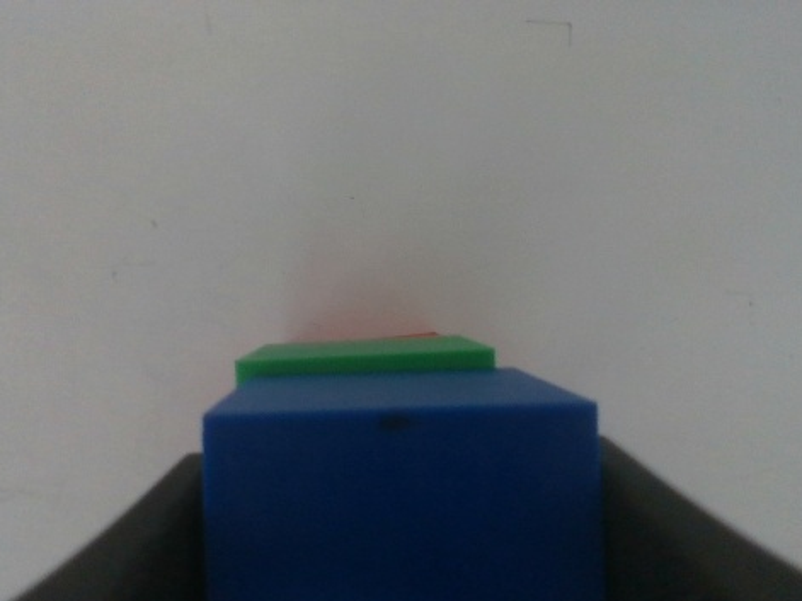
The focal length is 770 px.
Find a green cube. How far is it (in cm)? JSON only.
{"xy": [366, 360], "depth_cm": 20.1}
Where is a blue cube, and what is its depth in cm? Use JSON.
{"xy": [399, 496], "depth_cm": 10.5}
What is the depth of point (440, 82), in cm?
25.5
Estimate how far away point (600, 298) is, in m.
0.261
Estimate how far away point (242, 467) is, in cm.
10.5
